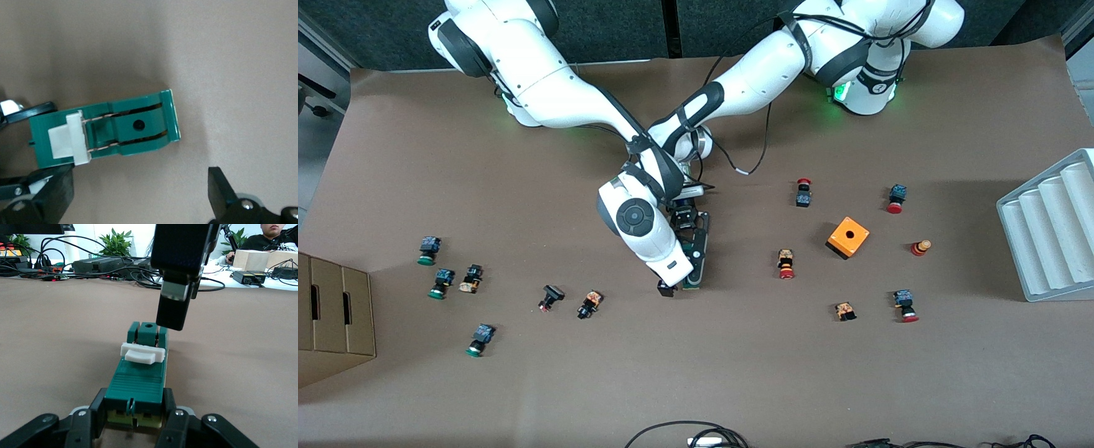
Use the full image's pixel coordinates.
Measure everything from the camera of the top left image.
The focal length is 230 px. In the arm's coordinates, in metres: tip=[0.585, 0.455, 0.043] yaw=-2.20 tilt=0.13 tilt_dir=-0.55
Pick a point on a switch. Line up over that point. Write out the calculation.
Switch: at (124, 130)
Spot straight below the gripper: (144, 155)
Offset right in the image ~ -0.012 m
Offset up in the image ~ 0.031 m
Image right, in the arm's axes = (cos(yaw), sin(yaw)) = (cos(-2.20), sin(-2.20)) = (-0.589, -0.808)
Image up, in the arm's axes = (-sin(yaw), cos(yaw)) = (0.808, -0.589)
Move = offset right * image right + offset up * image up = -0.012 * (-0.589, -0.808) + 0.031 * (0.808, -0.589) = (0.032, -0.009) m
Goal = tip + move = (0.585, 0.455) + (0.032, -0.009) = (0.617, 0.446) m
Length of the move = sqrt(0.032**2 + (-0.009)**2) = 0.033 m
Already lined up (within 0.02 m)? 0.033 >= 0.02, so no
